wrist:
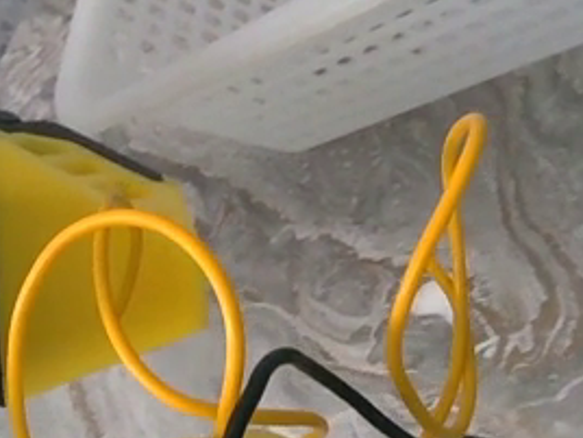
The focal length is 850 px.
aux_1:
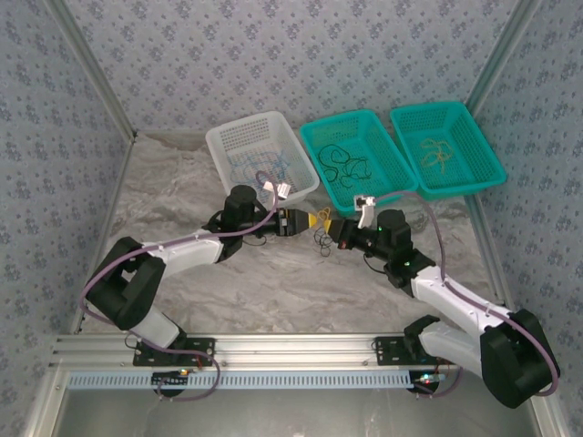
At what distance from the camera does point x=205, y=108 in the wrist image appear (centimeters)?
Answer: 31.4
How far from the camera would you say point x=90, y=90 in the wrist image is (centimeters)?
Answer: 32.9
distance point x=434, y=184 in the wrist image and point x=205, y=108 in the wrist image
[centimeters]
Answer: 9.0
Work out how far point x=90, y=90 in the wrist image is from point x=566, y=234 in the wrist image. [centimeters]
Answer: 18.2
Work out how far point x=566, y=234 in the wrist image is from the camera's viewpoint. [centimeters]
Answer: 28.0
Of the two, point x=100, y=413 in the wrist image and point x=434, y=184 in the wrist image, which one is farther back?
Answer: point x=100, y=413 in the wrist image
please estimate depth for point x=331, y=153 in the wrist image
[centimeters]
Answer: 37.1
